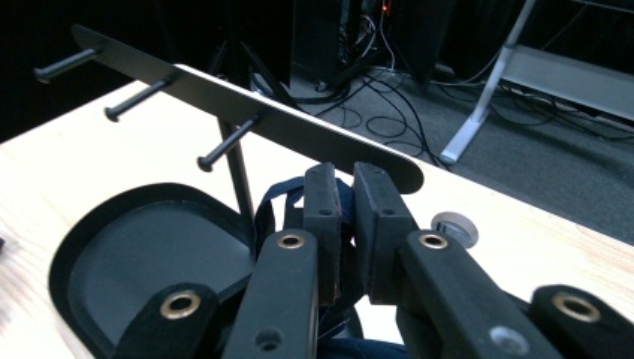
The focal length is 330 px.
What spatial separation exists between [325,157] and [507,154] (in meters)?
1.520

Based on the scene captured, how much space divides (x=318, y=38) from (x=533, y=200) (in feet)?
3.715

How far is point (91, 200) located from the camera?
14.57 inches

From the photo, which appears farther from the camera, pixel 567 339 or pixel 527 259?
pixel 527 259

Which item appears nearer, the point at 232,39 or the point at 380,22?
the point at 232,39

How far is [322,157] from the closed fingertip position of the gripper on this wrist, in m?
0.058

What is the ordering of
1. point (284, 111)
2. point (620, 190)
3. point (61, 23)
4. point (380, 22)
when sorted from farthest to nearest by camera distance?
point (380, 22)
point (620, 190)
point (61, 23)
point (284, 111)

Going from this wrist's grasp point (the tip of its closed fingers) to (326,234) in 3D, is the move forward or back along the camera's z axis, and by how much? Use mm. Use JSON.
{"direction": "back", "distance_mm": 35}

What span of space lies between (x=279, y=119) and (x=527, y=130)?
5.703 ft

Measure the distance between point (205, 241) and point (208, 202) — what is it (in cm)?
4.0

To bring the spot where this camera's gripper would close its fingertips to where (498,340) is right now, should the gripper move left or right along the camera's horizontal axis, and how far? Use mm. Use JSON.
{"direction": "right", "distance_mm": 17}

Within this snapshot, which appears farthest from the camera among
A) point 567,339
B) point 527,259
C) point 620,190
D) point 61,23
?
point 620,190

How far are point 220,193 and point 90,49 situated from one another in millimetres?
203

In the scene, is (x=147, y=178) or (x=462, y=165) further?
(x=462, y=165)

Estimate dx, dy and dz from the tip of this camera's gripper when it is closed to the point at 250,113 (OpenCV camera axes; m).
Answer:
(-0.044, -0.042, 0.062)

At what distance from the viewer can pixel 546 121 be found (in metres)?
1.607

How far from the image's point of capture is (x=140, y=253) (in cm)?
31.9

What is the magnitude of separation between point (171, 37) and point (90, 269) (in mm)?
1070

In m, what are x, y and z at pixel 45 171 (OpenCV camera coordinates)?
(-0.336, -0.010, 0.400)

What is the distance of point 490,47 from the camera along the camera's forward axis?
164.6 centimetres

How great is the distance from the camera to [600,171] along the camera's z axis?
137.6 centimetres

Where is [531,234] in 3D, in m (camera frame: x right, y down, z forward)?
(0.231, 0.059, 0.347)

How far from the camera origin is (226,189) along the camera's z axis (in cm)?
38.7

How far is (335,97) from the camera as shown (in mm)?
1689

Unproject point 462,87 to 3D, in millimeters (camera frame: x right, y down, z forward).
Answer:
(811, -509, 1795)

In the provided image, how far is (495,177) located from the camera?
1331mm

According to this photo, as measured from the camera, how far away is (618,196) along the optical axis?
1.276 m
